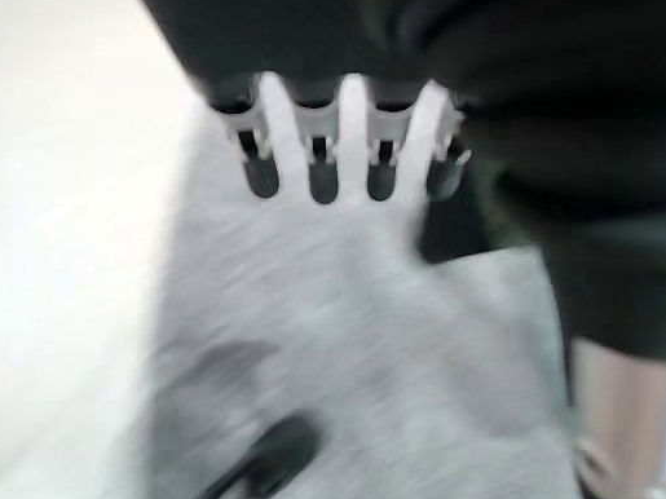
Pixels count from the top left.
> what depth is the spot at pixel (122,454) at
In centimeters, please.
About 51.8 cm from the camera.
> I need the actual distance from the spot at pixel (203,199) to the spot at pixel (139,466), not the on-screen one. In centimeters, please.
About 39.4 cm apart.
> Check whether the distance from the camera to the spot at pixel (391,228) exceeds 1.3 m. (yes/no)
No.
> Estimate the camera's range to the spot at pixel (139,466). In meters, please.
0.515 m, roughly.
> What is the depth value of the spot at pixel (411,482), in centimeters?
It's 54.6 cm away.
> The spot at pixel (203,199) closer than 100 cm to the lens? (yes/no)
Yes.
